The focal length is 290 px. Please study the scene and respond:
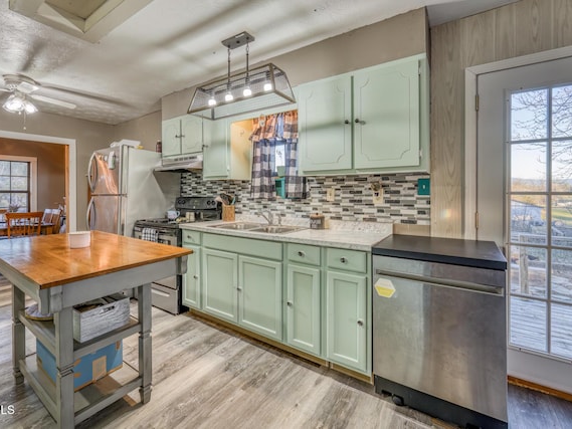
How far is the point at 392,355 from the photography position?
1705 millimetres

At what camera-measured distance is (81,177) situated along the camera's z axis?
4.37 metres

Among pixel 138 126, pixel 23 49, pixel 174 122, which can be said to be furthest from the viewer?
pixel 138 126

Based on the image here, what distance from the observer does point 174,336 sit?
8.05 feet

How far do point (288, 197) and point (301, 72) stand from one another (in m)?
1.07

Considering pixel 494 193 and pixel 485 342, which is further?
pixel 494 193

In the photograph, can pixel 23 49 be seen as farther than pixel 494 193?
Yes

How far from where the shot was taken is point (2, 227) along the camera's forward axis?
4302 millimetres

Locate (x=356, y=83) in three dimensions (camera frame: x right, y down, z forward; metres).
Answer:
(0.50, -0.93, 2.08)

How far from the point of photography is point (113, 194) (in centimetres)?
330

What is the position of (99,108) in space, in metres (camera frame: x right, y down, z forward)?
(-2.53, -1.44, 3.93)

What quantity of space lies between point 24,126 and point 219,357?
13.1ft

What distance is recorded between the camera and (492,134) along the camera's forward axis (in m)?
1.90

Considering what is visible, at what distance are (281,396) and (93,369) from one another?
1.08 m

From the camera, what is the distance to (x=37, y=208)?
6.07m

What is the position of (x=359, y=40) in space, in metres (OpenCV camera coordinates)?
(0.54, -1.27, 2.14)

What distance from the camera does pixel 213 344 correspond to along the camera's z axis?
233 cm

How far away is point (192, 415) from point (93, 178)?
125 inches

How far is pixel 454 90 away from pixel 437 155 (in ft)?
1.46

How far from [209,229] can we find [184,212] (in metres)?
1.20

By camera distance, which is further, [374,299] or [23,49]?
[23,49]

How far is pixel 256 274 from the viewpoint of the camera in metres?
2.26

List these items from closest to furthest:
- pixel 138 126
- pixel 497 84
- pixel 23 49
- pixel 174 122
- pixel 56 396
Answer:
pixel 56 396
pixel 497 84
pixel 23 49
pixel 174 122
pixel 138 126
